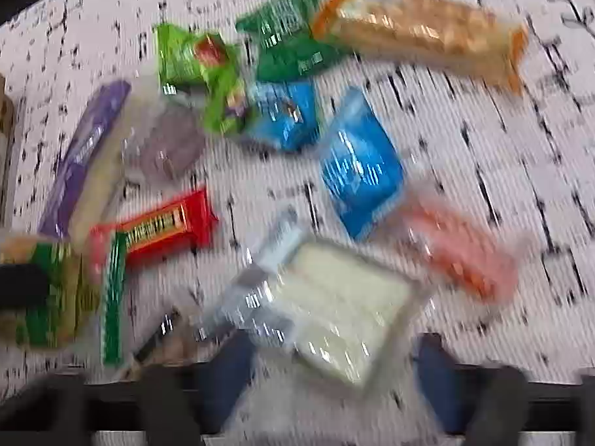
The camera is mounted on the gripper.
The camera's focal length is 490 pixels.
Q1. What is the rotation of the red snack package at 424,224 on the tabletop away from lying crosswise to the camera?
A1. 46 deg

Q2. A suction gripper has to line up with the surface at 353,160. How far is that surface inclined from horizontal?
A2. 4 deg

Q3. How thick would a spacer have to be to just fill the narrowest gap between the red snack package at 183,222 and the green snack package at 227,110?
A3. 26 mm

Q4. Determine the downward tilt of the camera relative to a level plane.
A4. 61 deg

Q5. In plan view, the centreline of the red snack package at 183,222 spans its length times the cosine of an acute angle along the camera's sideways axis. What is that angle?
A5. 17 deg

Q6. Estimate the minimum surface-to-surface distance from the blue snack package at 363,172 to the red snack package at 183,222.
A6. 55 mm

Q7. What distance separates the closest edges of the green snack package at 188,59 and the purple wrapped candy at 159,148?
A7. 13 mm

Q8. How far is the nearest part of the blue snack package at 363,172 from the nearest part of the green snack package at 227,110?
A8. 42 mm

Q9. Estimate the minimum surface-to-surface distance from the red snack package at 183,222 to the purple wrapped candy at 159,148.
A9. 13 mm

